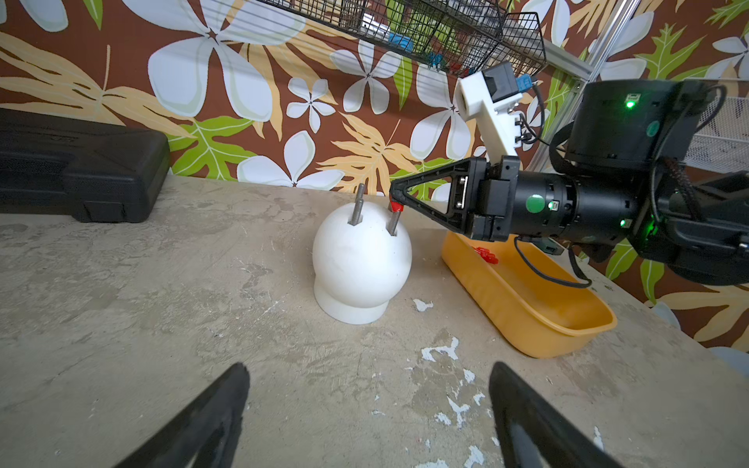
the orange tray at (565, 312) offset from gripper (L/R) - Right by 305 millimetres.
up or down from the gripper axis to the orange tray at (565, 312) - Down.
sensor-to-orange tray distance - 412 millimetres.
